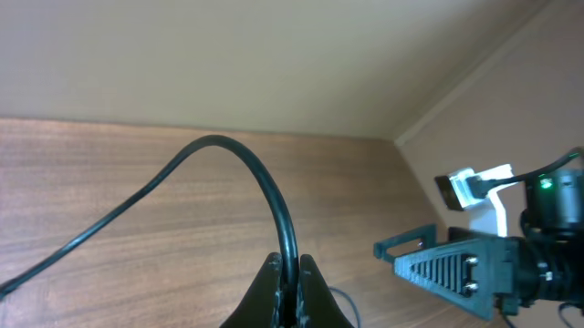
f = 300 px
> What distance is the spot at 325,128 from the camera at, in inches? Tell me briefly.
The spot at 325,128 lies at roughly 32.5 in from the camera.
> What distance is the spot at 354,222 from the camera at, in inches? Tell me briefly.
The spot at 354,222 lies at roughly 27.8 in from the camera.
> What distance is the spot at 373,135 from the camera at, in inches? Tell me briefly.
The spot at 373,135 lies at roughly 37.4 in from the camera.
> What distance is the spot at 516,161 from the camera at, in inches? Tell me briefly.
The spot at 516,161 lies at roughly 28.7 in from the camera.
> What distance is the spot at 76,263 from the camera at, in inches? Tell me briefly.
The spot at 76,263 lies at roughly 16.2 in from the camera.
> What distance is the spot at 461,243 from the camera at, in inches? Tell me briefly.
The spot at 461,243 lies at roughly 9.9 in from the camera.
